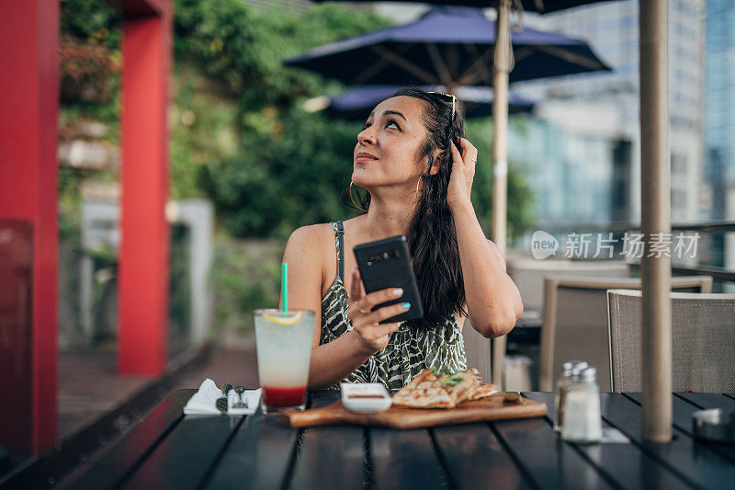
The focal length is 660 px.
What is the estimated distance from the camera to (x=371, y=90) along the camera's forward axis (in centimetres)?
591

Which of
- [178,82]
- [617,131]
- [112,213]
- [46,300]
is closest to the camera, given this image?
[46,300]

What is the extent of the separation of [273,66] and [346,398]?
6.63m

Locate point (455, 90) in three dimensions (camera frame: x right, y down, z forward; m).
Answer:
(0.65, -1.15, 4.94)

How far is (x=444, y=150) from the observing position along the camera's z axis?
70.8 inches

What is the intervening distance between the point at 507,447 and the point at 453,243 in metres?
0.90

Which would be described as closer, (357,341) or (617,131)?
(357,341)

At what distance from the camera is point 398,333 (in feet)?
5.54

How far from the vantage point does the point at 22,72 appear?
2.81 meters

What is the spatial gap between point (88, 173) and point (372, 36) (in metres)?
3.95

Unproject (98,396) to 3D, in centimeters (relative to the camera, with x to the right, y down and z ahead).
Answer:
(-163, 92, 404)

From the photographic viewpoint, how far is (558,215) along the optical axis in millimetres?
12664

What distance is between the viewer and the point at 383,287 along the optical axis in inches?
46.2

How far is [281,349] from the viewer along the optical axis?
109 cm

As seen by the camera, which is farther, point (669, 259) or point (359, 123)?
point (359, 123)

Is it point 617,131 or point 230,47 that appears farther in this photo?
point 617,131

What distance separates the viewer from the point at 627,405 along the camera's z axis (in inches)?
48.9

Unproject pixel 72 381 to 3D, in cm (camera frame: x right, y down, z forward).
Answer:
(-197, 91, 442)

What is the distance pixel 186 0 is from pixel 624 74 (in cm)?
793

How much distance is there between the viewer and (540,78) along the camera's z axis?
454 cm

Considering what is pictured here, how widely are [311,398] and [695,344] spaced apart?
1.28m

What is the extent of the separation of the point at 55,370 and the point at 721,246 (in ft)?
10.6

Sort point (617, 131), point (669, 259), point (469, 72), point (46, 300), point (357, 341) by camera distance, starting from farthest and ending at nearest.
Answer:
point (617, 131)
point (469, 72)
point (46, 300)
point (357, 341)
point (669, 259)
